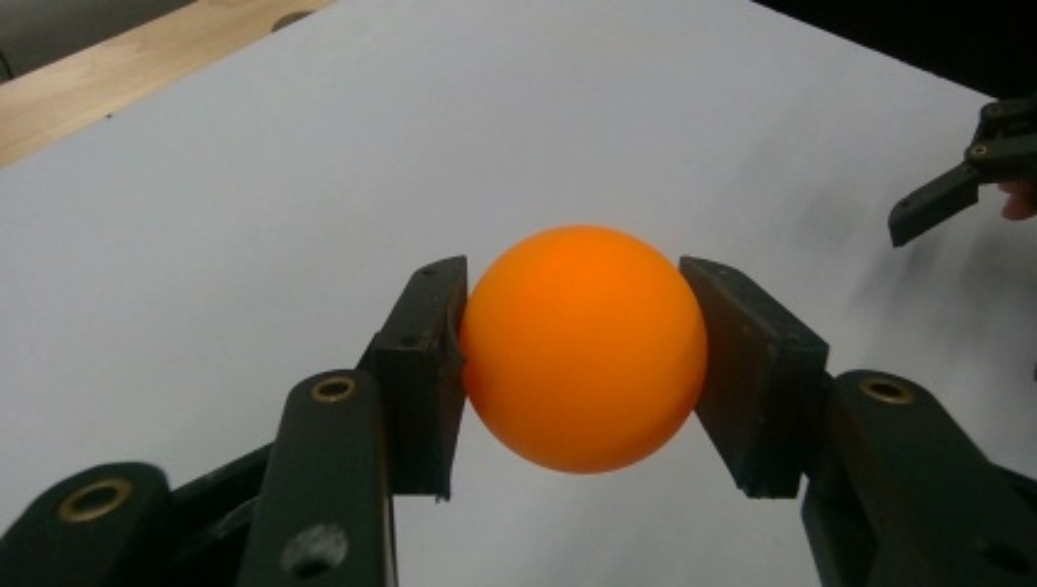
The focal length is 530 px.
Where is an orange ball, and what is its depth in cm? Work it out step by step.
Position in the image: (580, 324)
Opposite edges: (463, 348), (705, 348)
Span in the image = 705 - 463 = 242 px
Physical span ≈ 4.0 cm
Distance from the camera = focal length × physical span / span in the image = 530 × 4.0 / 242 = 8.8 cm
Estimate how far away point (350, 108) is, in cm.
31.9
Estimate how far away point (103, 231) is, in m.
0.259
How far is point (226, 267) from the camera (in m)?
0.252
